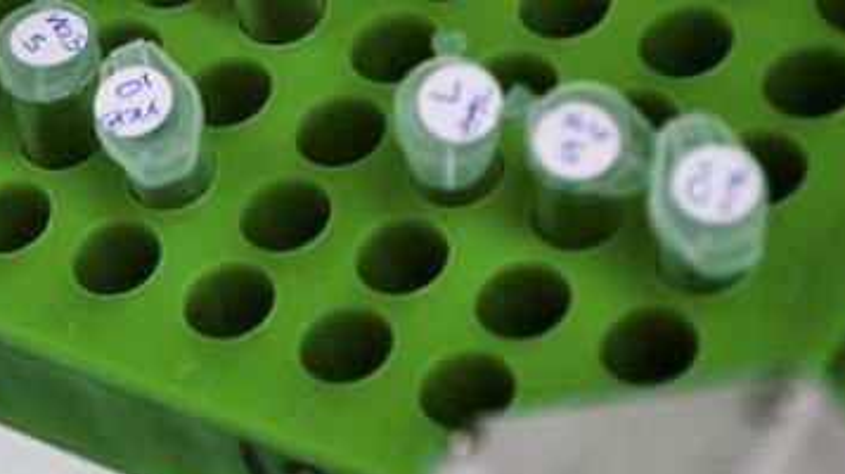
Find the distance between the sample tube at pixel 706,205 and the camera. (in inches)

Approx. 15.6 inches

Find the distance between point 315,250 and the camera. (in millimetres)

Approx. 425 millimetres

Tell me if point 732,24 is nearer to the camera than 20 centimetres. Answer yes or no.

No

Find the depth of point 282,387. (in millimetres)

Approx. 416 millimetres

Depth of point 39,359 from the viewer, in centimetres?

Approx. 43.0 centimetres

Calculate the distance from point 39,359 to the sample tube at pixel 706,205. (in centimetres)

Approx. 8.9 centimetres

